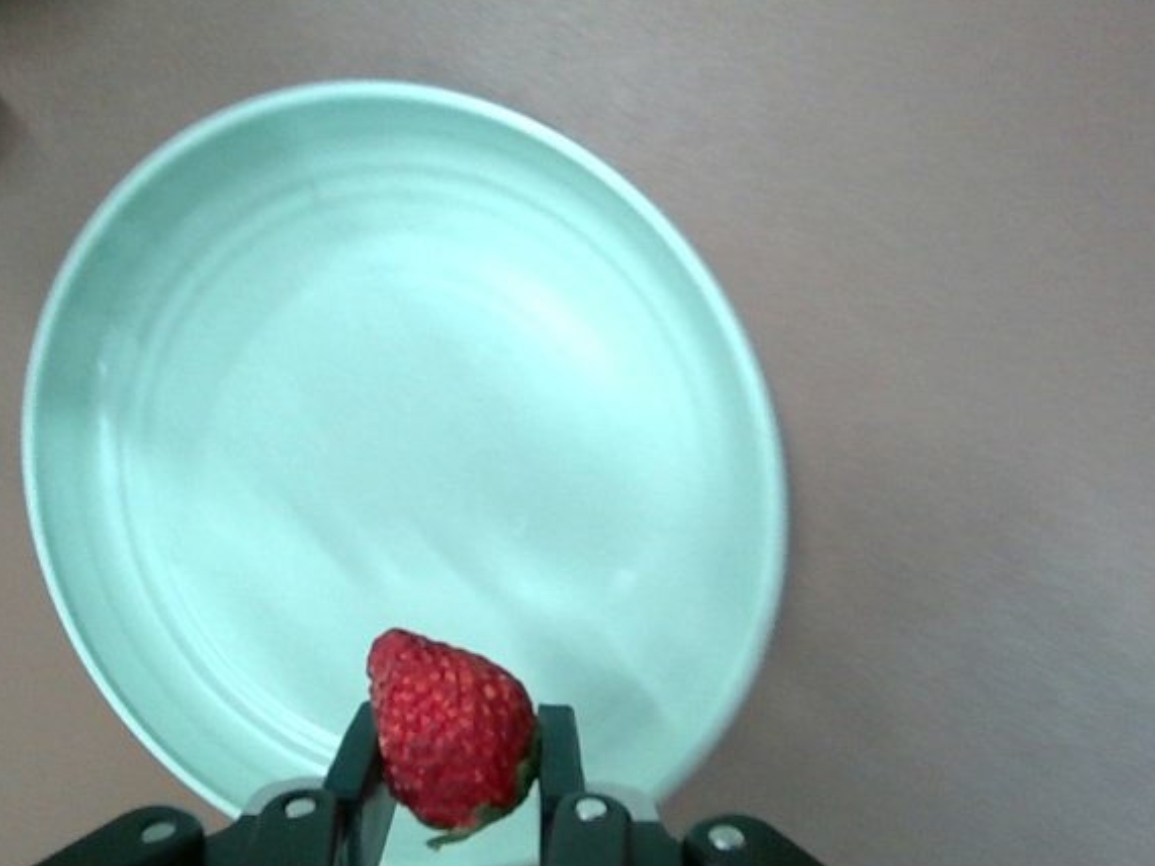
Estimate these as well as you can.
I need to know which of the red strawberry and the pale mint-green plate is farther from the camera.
the pale mint-green plate
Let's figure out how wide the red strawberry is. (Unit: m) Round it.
~0.03 m
